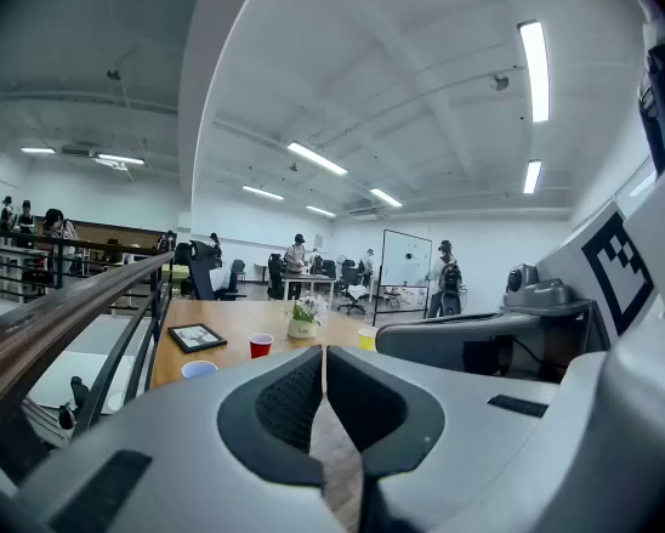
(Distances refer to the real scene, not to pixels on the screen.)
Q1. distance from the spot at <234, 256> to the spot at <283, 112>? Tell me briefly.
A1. Approximately 458 centimeters.

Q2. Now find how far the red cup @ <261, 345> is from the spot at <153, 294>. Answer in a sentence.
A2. That's roughly 100 centimeters.

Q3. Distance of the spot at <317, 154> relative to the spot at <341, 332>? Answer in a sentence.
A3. The distance is about 289 centimeters.

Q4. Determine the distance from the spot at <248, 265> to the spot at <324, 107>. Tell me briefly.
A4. Looks like 511 centimeters.

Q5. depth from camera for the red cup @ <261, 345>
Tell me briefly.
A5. 50 centimeters or so.

